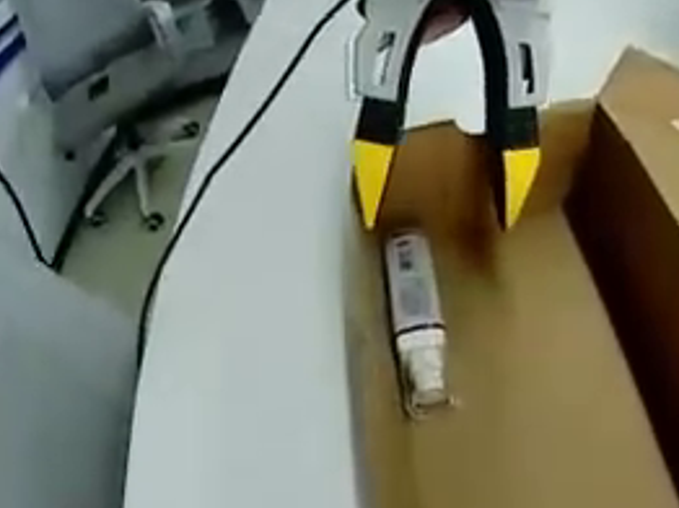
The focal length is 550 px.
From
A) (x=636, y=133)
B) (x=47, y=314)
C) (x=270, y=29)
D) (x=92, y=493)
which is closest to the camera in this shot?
(x=636, y=133)

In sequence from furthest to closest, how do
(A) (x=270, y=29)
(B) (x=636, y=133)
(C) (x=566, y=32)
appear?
(A) (x=270, y=29) > (C) (x=566, y=32) > (B) (x=636, y=133)

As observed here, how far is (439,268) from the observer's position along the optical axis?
355mm

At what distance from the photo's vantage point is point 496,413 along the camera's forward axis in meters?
0.276

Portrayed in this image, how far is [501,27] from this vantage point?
0.244m

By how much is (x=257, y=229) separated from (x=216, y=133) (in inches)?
7.49

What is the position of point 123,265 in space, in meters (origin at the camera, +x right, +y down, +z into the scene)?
(-0.752, 0.026, 1.771)

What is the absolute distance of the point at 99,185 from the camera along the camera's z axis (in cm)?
198.2

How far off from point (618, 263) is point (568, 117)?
3.73 inches

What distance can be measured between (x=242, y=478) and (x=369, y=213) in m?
0.170

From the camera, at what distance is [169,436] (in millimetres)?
338

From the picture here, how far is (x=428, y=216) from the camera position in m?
0.359

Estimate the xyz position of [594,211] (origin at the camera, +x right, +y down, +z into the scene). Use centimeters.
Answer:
(16.2, -2.9, 32.2)

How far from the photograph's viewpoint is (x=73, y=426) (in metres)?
0.323

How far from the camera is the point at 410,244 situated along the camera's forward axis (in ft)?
1.100

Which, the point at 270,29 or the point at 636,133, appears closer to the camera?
the point at 636,133

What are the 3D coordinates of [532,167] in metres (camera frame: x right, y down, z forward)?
(0.099, -0.047, 0.270)

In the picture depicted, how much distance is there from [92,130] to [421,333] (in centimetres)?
167.5

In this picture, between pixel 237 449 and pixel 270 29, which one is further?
pixel 270 29

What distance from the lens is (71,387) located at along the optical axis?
0.335m

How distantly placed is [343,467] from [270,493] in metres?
0.046

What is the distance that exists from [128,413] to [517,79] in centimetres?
33.7

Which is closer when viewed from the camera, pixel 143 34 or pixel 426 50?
pixel 426 50
